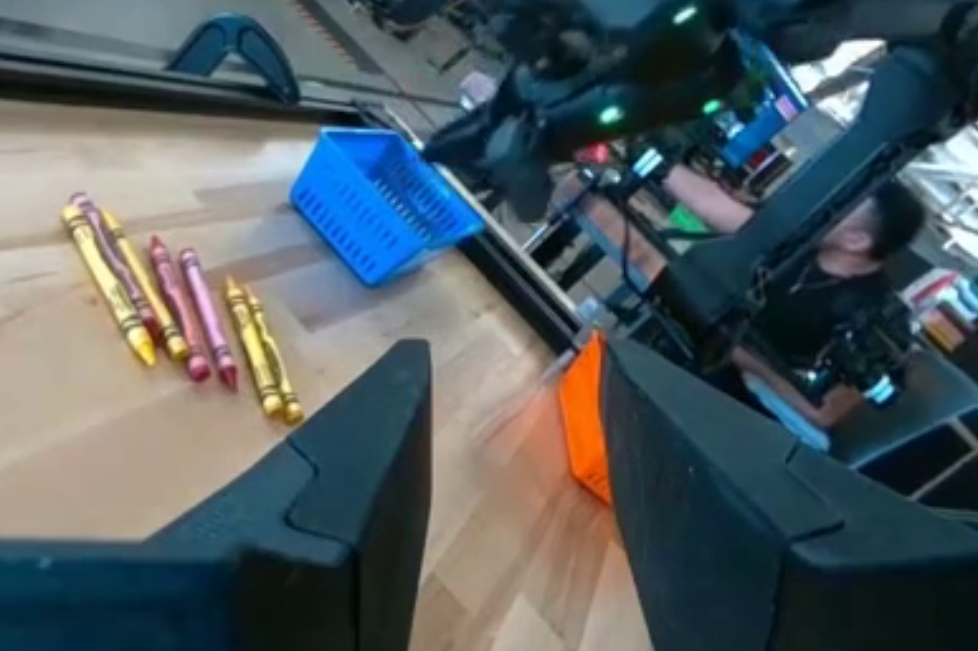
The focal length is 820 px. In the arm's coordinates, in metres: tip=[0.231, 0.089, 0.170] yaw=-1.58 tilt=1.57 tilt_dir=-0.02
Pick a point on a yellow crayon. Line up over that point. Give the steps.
Yellow crayon: pixel (77, 224)
Where the gripper would land: below the image
Offset right in the image ≈ -0.093 m
Offset up in the image ≈ 0.260 m
Image right, in the arm's axes = (cos(yaw), sin(yaw)) = (cos(-1.58), sin(-1.58)) = (-0.009, -1.000)
Image up, in the arm's axes = (-sin(yaw), cos(yaw)) = (1.000, -0.009)
Move = offset right · image right + offset up · image up = -0.093 · (-0.009, -1.000) + 0.260 · (1.000, -0.009) = (0.261, 0.091) m
Target = tip + move = (0.231, 0.089) + (0.261, 0.091) = (0.492, 0.180) m
Length of the move = √(0.261² + 0.091²) = 0.276 m
Already lined up (within 0.02 m)? 0.276 ≥ 0.02, so no
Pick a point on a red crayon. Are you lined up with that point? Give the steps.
Red crayon: pixel (173, 287)
Where the gripper would land: below the image
Offset right in the image ≈ -0.041 m
Offset up in the image ≈ 0.267 m
Image right, in the arm's axes = (cos(yaw), sin(yaw)) = (cos(-1.58), sin(-1.58)) = (-0.009, -1.000)
Image up, in the arm's axes = (-sin(yaw), cos(yaw)) = (1.000, -0.009)
Move = offset right · image right + offset up · image up = -0.041 · (-0.009, -1.000) + 0.267 · (1.000, -0.009) = (0.267, 0.039) m
Target = tip + move = (0.231, 0.089) + (0.267, 0.039) = (0.498, 0.128) m
Length of the move = √(0.267² + 0.039²) = 0.270 m
Lined up (within 0.02 m)? 0.270 ≥ 0.02, so no
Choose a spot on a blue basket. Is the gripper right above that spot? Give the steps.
Blue basket: pixel (376, 198)
Where the gripper would land: below the image
Offset right in the image ≈ 0.025 m
Offset up in the image ≈ 0.426 m
Image right, in the arm's axes = (cos(yaw), sin(yaw)) = (cos(-1.58), sin(-1.58)) = (-0.009, -1.000)
Image up, in the arm's axes = (-sin(yaw), cos(yaw)) = (1.000, -0.009)
Move = offset right · image right + offset up · image up = 0.025 · (-0.009, -1.000) + 0.426 · (1.000, -0.009) = (0.426, -0.029) m
Target = tip + move = (0.231, 0.089) + (0.426, -0.029) = (0.657, 0.060) m
Length of the move = √(0.426² + (-0.029)²) = 0.427 m
Lined up (within 0.02 m)? 0.427 ≥ 0.02, so no
